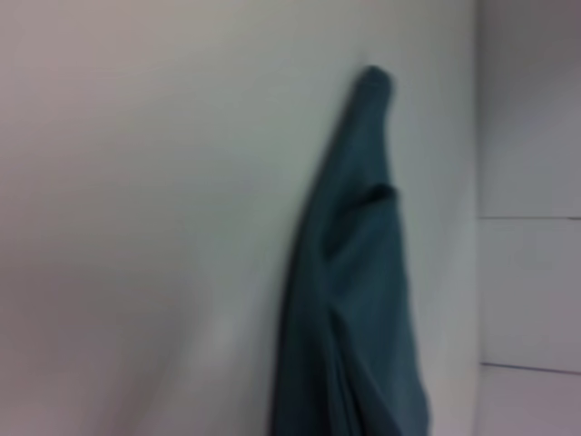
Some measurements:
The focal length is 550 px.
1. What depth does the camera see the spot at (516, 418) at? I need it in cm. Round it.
Approx. 108 cm
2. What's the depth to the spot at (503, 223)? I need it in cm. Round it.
Approx. 99 cm
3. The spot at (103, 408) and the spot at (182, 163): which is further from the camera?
The spot at (182, 163)
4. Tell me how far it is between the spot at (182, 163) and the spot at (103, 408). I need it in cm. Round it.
Approx. 6 cm
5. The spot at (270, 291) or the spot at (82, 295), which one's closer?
The spot at (82, 295)
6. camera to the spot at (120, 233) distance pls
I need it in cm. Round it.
Approx. 12 cm
